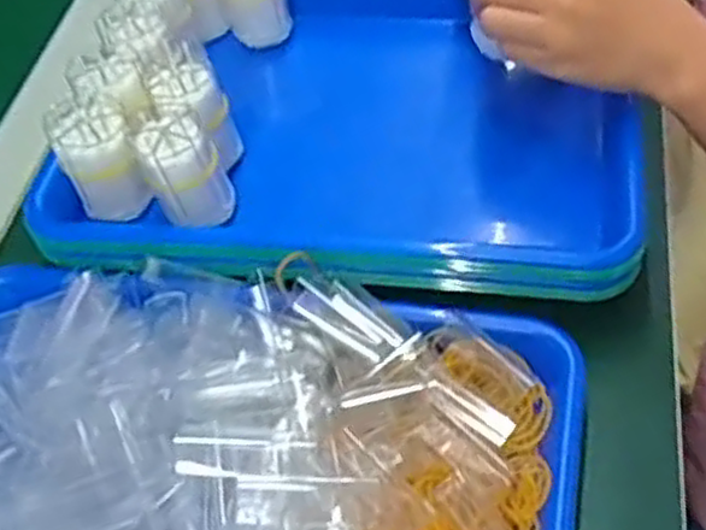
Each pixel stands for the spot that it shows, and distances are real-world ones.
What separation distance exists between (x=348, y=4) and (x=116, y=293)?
10.98 inches

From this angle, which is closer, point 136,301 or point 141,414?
point 141,414

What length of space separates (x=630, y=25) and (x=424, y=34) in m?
0.185

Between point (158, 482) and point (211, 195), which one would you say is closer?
point (158, 482)

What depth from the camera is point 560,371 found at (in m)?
0.411

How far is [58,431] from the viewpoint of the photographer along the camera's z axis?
1.220 ft

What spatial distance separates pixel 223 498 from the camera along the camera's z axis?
341 mm

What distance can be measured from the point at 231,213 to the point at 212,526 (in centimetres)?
20.7

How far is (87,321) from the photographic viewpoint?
0.430 metres

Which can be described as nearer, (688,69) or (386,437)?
(386,437)

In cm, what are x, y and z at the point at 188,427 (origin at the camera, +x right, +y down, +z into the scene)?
(-6.9, 6.9, 36.6)

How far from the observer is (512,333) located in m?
0.424

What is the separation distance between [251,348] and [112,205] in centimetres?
15.0

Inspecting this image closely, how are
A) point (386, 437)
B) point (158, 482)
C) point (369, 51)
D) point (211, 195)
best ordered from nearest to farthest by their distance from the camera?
point (158, 482)
point (386, 437)
point (211, 195)
point (369, 51)

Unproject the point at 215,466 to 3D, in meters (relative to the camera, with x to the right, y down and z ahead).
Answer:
(-0.056, 0.083, 0.349)

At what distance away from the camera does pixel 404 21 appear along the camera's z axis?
604 mm

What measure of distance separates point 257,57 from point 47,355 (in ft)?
0.901

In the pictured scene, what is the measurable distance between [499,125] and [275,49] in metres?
0.168

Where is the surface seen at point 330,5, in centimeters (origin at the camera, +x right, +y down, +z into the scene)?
(-1.3, -17.5, 61.1)

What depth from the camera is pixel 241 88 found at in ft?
1.958

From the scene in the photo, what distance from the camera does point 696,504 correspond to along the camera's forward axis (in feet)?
2.606

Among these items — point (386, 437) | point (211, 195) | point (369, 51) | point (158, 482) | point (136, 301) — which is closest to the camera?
point (158, 482)

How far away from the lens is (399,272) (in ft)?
1.465
